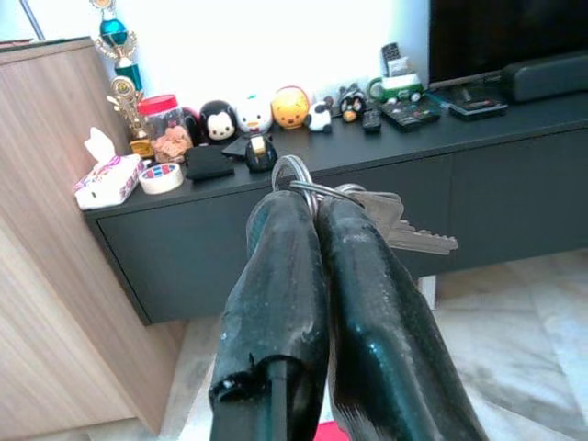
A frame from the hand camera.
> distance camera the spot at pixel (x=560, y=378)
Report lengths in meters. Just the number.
0.872
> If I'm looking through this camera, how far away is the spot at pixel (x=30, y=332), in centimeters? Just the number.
73.0
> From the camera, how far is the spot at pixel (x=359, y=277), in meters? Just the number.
0.062
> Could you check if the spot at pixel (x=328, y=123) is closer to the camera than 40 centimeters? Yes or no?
No.
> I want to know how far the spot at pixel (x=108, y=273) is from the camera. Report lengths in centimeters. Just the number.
86.1
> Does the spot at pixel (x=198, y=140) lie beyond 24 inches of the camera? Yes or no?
Yes.
